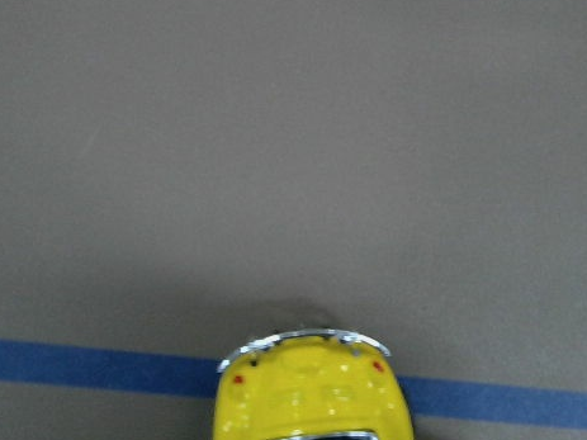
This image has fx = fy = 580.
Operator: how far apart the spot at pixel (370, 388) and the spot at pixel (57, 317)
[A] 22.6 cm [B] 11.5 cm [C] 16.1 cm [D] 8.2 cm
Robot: D
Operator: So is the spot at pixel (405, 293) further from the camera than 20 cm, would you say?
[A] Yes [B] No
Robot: B
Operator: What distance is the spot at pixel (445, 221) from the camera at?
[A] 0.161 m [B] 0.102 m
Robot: A
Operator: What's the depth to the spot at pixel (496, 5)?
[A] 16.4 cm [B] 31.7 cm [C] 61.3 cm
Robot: A
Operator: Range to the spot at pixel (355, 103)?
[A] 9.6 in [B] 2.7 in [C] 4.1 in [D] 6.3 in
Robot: D
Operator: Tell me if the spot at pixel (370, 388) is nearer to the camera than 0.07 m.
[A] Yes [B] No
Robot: B
